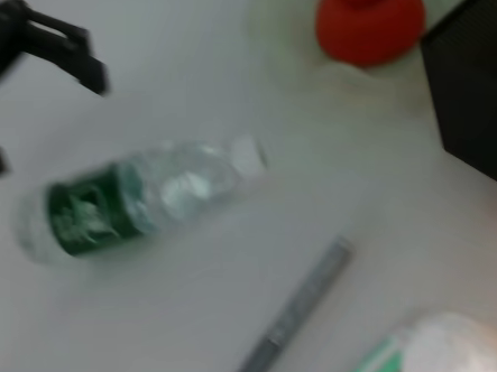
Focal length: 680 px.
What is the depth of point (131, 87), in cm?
65.7
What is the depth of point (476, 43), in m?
0.420
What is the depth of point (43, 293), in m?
0.518
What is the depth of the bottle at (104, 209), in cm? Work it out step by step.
Real span ≈ 18.4 cm
Endpoints: (17, 240), (261, 155)
Span in the image = √((261 − 17)² + (240 − 155)²) = 258 px
Distance from the camera = focal length × real span ÷ span in the image = 680 × 18.4 ÷ 258 = 48.5 cm
